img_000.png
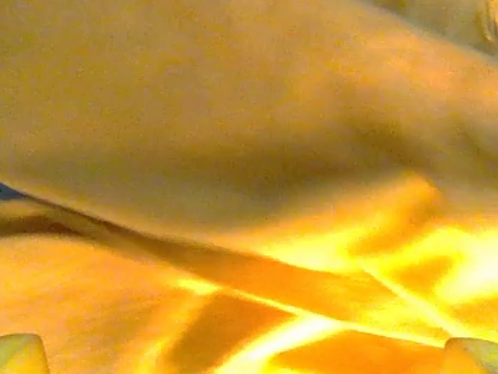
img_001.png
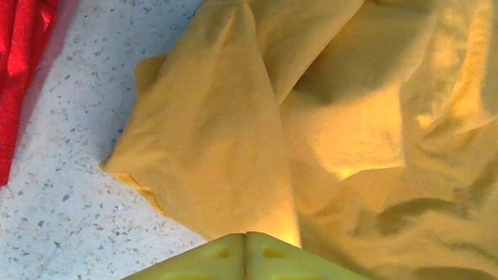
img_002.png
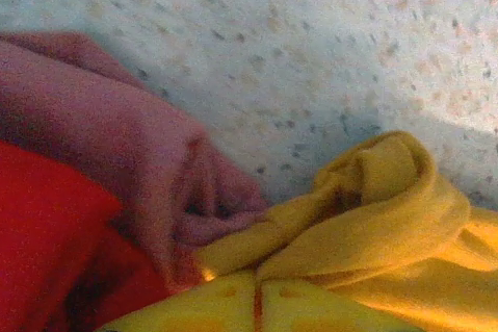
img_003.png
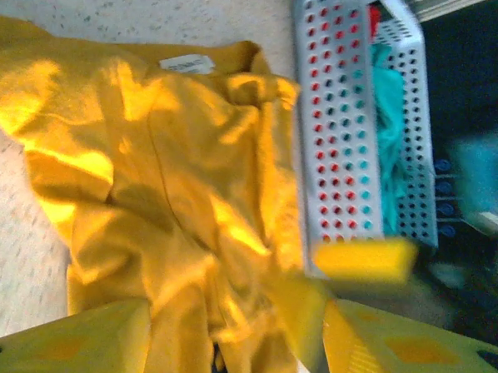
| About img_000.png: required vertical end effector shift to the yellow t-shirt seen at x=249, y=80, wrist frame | 0.9 in up |
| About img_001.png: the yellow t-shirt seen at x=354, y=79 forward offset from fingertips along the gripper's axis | 5.9 in |
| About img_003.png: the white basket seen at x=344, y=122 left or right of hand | Right |
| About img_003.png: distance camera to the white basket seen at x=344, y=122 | 12.7 in |
